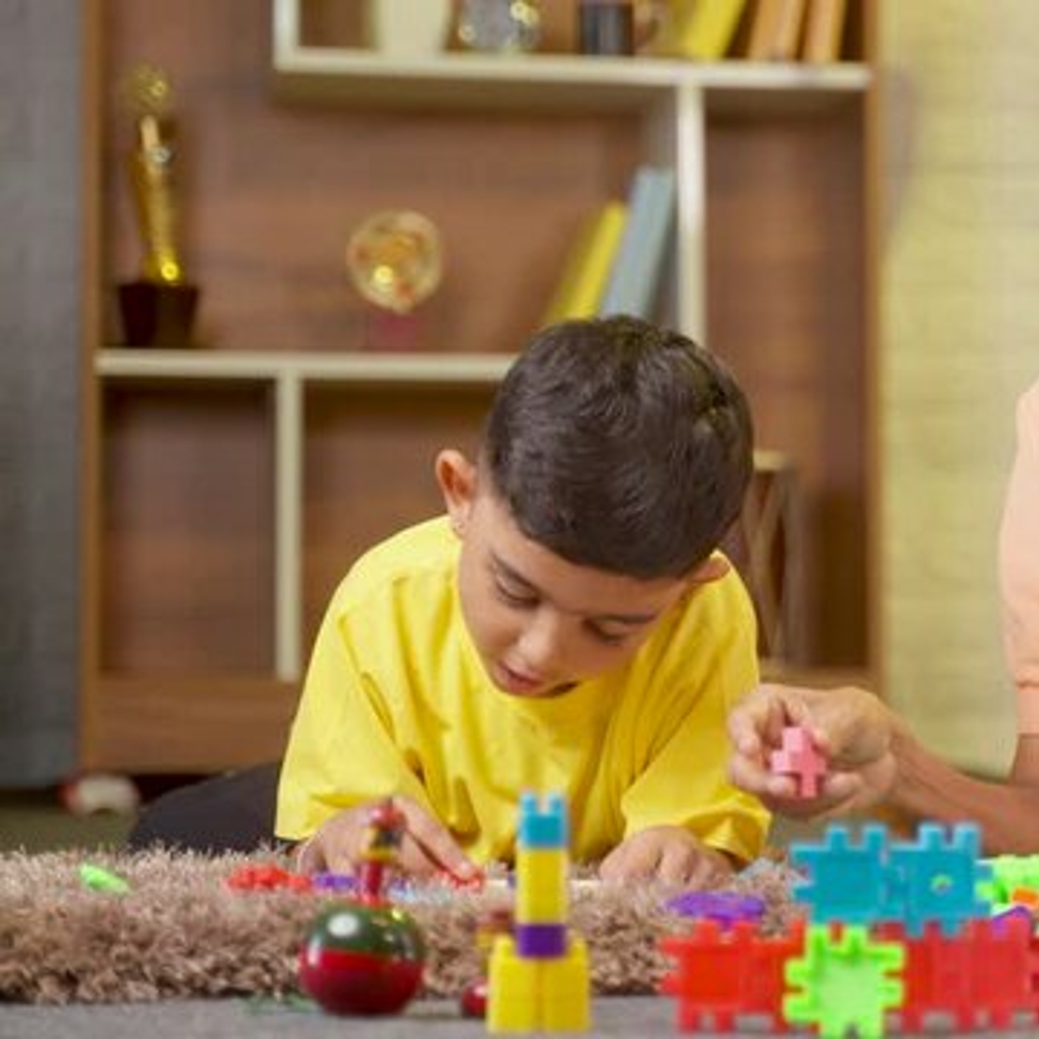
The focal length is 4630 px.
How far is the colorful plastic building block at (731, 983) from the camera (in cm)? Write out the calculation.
Edges: (661, 947), (802, 947)
Actual span ≈ 6.3 cm
Span in the image = 802 - 661 = 141 px
Distance from the camera = focal length × actual span / span in the image = 4630 × 6.3 / 141 = 206.9 cm
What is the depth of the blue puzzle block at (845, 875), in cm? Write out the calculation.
Edges: (793, 886), (890, 886)
Actual span ≈ 4.2 cm
Span in the image = 890 - 793 = 97 px
Distance from the camera = focal length × actual span / span in the image = 4630 × 4.2 / 97 = 200.5 cm
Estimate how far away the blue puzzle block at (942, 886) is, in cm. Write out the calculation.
Edges: (944, 826), (944, 932)
Actual span ≈ 4.7 cm
Span in the image = 932 - 826 = 106 px
Distance from the camera = focal length × actual span / span in the image = 4630 × 4.7 / 106 = 205.3 cm
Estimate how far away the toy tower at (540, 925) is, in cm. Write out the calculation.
Edges: (534, 791), (534, 1034)
Actual span ≈ 10.8 cm
Span in the image = 1034 - 791 = 243 px
Distance from the camera = focal length × actual span / span in the image = 4630 × 10.8 / 243 = 205.8 cm
